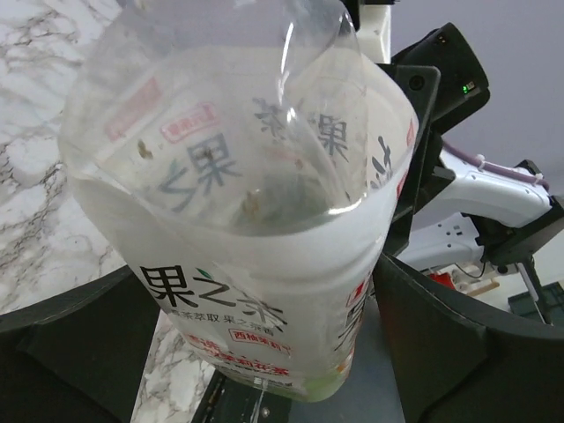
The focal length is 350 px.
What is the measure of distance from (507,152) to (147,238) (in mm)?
938

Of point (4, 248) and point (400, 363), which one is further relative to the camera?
point (4, 248)

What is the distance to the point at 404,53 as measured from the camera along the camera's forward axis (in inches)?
10.20

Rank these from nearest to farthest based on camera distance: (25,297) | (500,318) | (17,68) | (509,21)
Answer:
(500,318) → (25,297) → (17,68) → (509,21)

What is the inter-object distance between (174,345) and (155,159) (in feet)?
1.30

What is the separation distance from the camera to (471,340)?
0.07 metres

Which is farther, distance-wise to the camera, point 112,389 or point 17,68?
point 17,68

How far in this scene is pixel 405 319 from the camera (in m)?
0.10

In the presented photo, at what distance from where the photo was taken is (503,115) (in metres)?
0.76

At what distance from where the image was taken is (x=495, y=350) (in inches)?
2.39

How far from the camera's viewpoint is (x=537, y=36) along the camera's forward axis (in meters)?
0.65

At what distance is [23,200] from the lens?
358 mm

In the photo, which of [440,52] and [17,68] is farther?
[17,68]

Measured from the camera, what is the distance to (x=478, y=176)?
0.36 meters

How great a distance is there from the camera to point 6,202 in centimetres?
34.5

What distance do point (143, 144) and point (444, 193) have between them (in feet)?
1.10

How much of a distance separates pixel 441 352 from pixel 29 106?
508 millimetres

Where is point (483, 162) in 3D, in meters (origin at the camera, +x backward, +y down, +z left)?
(-0.375, -0.058, -0.217)

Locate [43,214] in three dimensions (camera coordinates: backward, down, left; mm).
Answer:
(-367, -1, 259)

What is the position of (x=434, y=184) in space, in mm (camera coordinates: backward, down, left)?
(-316, -29, -138)

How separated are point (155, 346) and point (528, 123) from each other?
0.86m

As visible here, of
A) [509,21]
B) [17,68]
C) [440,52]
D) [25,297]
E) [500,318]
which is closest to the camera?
[500,318]

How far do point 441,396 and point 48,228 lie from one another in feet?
1.33
